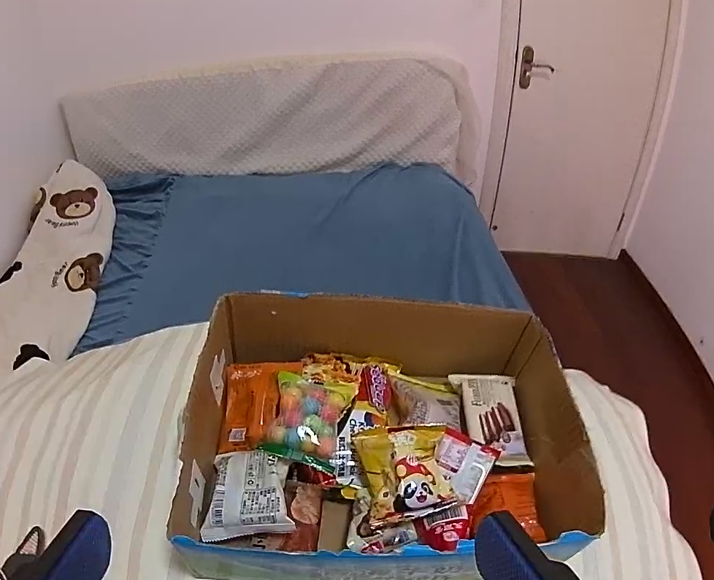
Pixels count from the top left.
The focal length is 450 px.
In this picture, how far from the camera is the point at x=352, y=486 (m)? 0.376 meters.
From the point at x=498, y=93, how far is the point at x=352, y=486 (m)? 1.744 meters.
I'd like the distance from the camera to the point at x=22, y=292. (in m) 0.981 meters.
